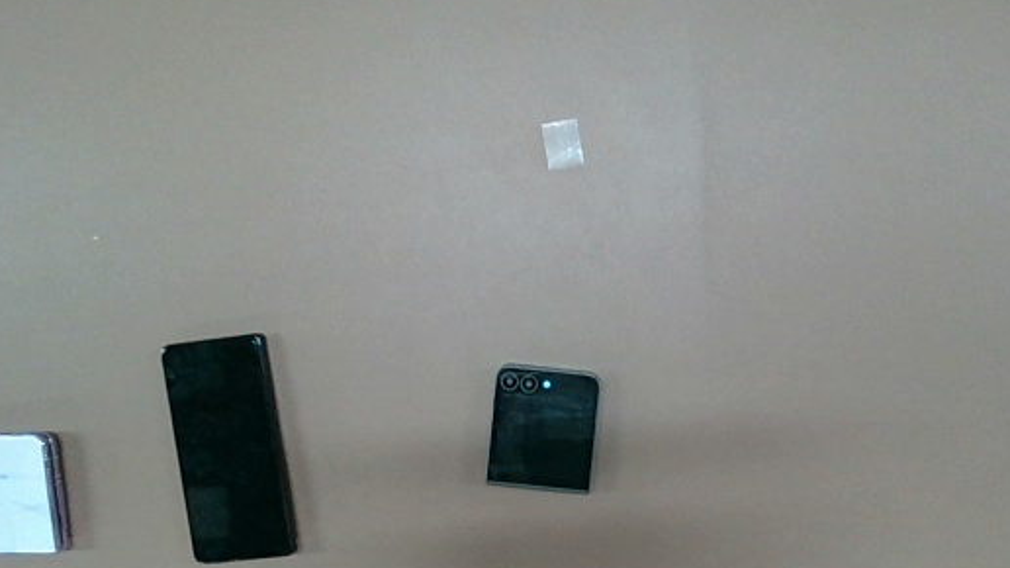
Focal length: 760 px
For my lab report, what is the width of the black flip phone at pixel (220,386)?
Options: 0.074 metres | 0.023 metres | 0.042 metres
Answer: 0.074 metres
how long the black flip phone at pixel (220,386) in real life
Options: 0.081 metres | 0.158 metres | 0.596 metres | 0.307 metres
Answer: 0.158 metres
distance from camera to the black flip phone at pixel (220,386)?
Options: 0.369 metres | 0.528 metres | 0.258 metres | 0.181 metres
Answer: 0.528 metres
